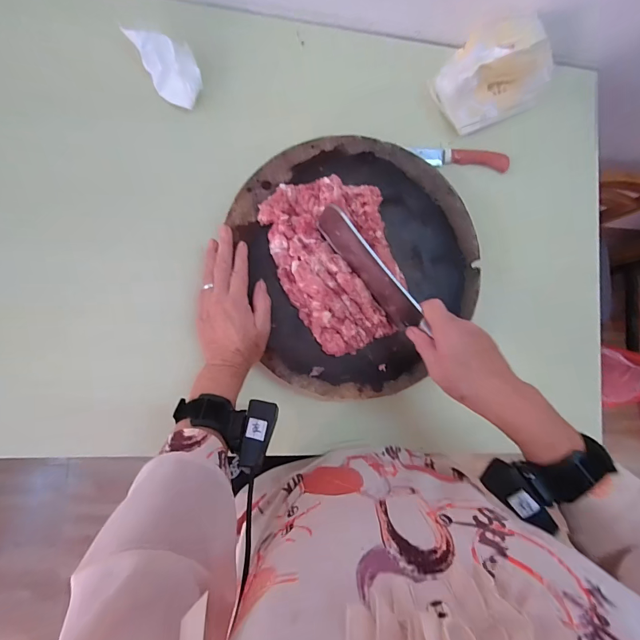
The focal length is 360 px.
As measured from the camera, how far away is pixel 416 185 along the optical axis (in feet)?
1.57

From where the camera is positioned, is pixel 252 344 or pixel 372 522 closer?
pixel 372 522

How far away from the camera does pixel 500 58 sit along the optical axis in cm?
45.6

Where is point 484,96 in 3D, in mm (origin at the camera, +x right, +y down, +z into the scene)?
(229, -311, 507)

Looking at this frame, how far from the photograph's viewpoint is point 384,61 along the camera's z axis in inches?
22.49

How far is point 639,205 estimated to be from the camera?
0.90m

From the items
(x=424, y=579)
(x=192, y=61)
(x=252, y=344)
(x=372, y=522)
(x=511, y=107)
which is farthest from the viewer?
(x=511, y=107)

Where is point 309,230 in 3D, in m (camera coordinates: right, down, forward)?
(-0.012, -0.106, 0.432)

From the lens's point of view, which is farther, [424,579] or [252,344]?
[252,344]

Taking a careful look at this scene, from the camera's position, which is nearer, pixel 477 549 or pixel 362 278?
pixel 477 549

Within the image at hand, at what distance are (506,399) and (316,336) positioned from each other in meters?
0.21

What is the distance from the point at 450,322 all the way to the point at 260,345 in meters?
0.21

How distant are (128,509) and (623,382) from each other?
50.96 inches

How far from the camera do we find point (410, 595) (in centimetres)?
20.4

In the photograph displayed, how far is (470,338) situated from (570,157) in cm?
39.6

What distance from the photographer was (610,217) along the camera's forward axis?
0.97m

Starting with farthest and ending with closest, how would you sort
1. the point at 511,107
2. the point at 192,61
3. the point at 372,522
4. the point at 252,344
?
the point at 511,107 > the point at 192,61 > the point at 252,344 > the point at 372,522

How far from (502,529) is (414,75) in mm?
621

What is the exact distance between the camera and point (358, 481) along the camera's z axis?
1.184 ft

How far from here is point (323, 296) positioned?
0.42 metres

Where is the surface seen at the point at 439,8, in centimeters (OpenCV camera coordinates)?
(17.5, -45.6, 53.4)

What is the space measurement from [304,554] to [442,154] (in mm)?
522

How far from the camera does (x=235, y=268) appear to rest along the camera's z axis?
16.68 inches
